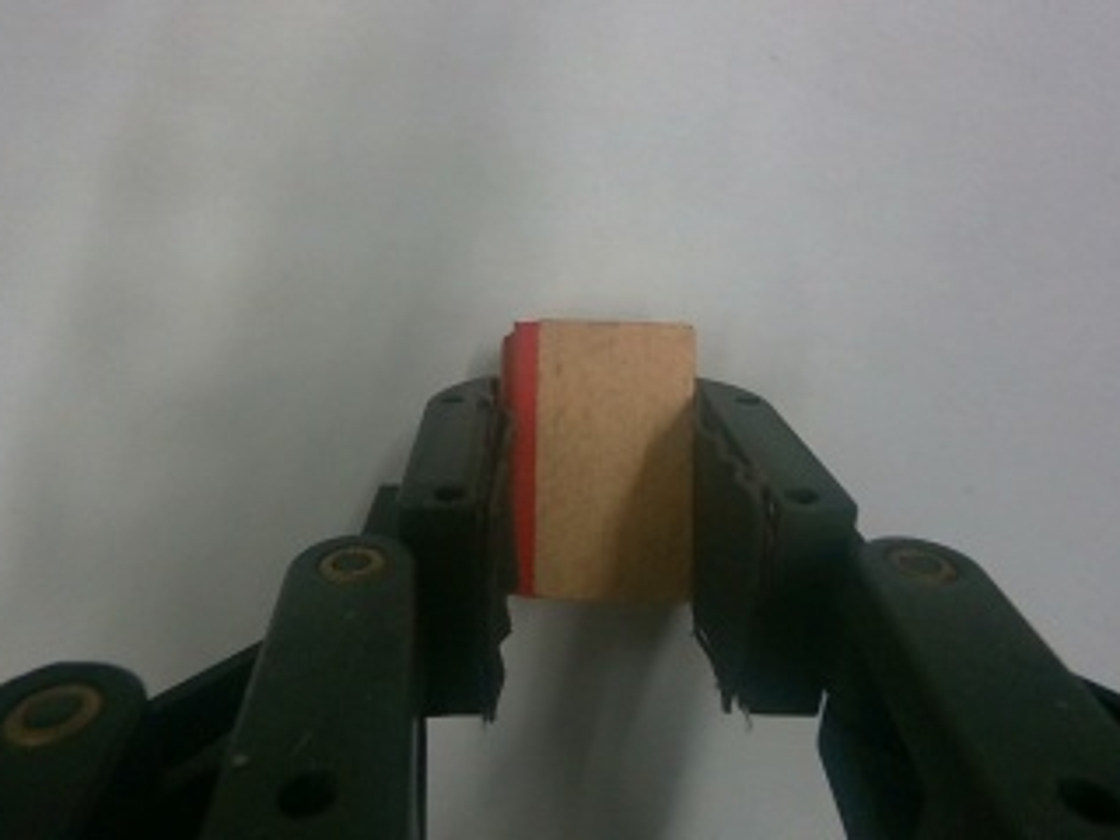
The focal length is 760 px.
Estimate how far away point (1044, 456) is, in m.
0.11
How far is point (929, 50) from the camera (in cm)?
11.3
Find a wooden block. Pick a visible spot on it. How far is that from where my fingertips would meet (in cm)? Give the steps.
Where the fingertips would meet: at (590, 464), depth ≈ 11.2 cm
Wooden block: at (596, 376), depth ≈ 8.7 cm
Ahead = object depth − fingertip depth = 8.7 − 11.2 = -2.5 cm
Right of the fingertips ≈ -0.2 cm
Down from the fingertips ≈ -1.2 cm
Total distance = √(ahead² + right² + down²) = √((-2.5)² + (-0.2)² + (-1.2)²) = 2.8 cm
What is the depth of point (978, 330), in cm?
11.1
